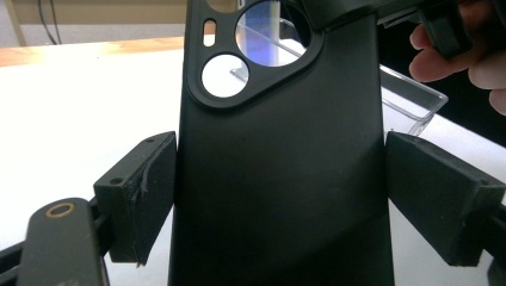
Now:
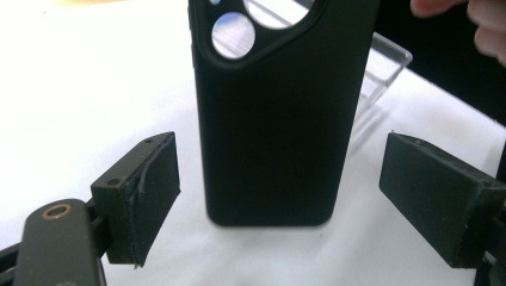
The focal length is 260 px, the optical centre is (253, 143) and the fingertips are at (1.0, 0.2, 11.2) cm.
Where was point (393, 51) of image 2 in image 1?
[426, 92]
